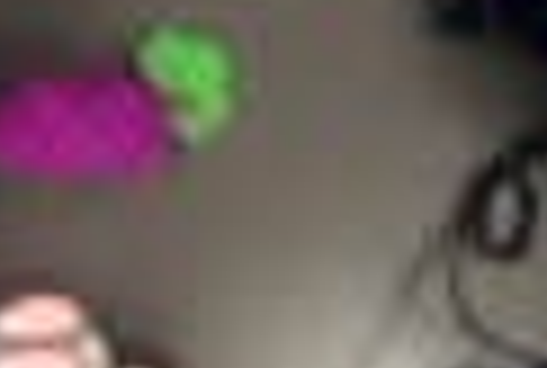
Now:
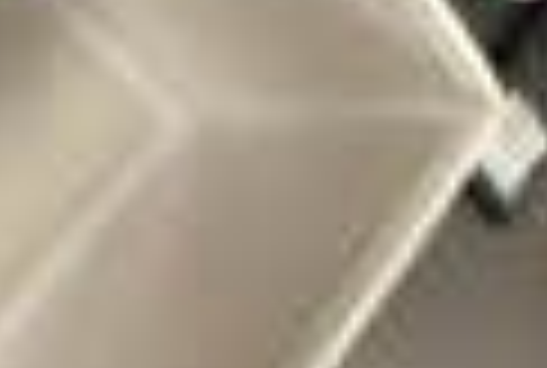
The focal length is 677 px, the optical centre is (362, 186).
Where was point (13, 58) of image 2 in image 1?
out of view
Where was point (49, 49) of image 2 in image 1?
out of view
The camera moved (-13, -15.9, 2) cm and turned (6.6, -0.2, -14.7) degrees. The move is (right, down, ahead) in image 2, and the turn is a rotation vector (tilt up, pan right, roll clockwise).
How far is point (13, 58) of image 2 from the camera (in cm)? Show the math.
In image 1: out of view, so can't triangulate
Depth by eye ≈ 26.7 cm
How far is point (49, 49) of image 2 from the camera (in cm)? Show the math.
In image 1: out of view, so can't triangulate
Depth by eye ≈ 27.4 cm
